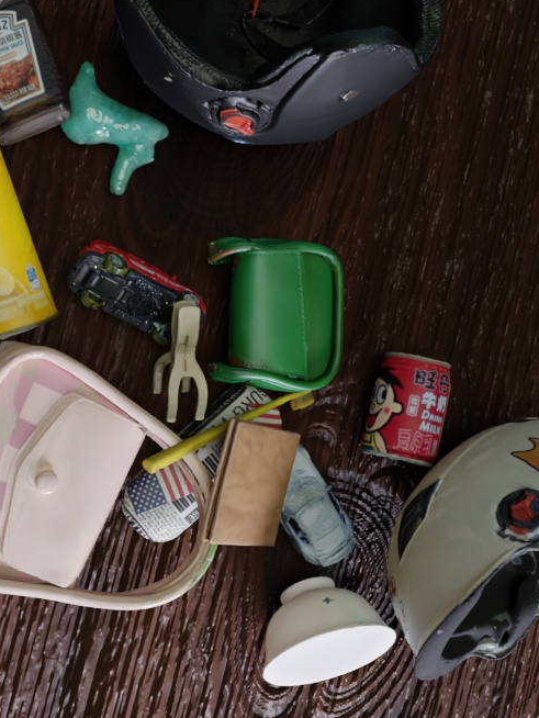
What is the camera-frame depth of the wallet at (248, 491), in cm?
82.6
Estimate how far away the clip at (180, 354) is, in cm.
83.0
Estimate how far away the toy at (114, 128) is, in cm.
84.9
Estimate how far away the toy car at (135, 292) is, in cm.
84.3
